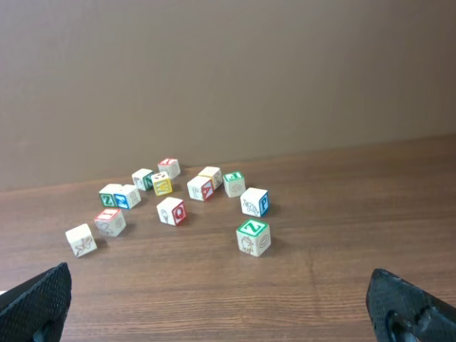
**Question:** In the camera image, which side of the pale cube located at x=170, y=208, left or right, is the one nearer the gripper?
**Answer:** right

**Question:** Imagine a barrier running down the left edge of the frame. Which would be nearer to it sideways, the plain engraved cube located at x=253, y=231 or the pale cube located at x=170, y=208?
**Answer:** the pale cube

